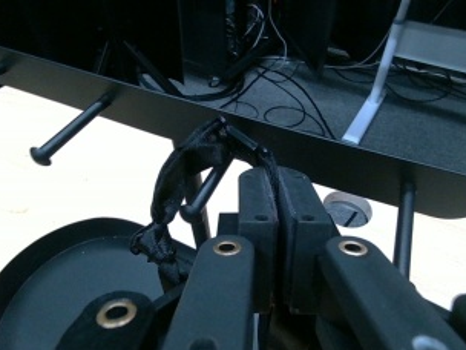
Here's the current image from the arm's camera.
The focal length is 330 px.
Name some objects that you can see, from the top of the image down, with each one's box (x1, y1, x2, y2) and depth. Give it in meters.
1. white metal stand: [342, 0, 411, 144]; 1.413 m
2. black cable: [138, 74, 244, 101]; 1.705 m

